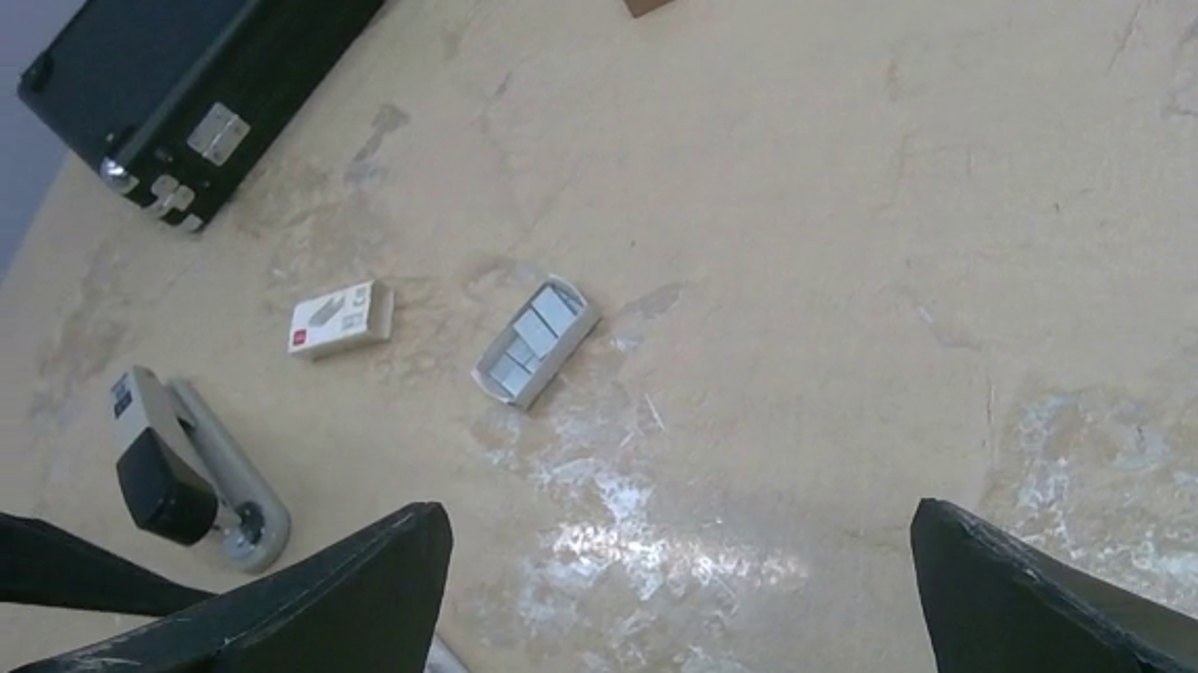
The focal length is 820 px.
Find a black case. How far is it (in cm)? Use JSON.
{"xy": [196, 51], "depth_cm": 48.5}
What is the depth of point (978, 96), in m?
0.334
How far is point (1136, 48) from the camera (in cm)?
31.3
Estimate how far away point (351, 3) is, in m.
0.520
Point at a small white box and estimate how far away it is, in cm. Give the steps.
Position in the image: (348, 317)
Endpoints: (290, 334), (393, 307)
Apparent size = sqrt((393 - 290)**2 + (334 - 307)**2) = 106 px
Physical size ~ 5.6 cm
Depth = focal length * physical size / apparent size = 820 * 5.6 / 106 = 43.3 cm
